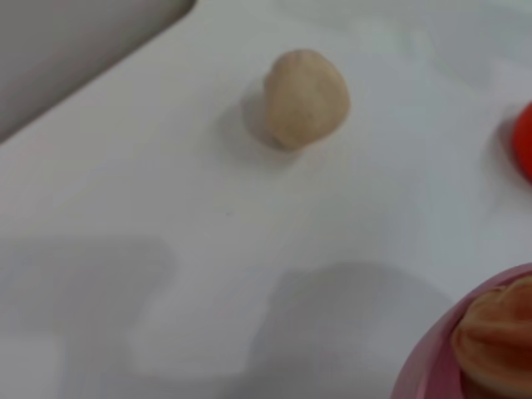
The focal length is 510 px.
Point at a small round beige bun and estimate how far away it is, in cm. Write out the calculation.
Location: (306, 98)
Edge pixels: (307, 49), (307, 145)
Span in the image = 145 - 49 = 96 px
Actual span: about 6.1 cm
Distance = focal length * actual span / span in the image = 510 * 6.1 / 96 = 32.4 cm
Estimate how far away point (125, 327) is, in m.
0.280
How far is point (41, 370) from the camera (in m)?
0.264
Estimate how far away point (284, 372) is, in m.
0.282
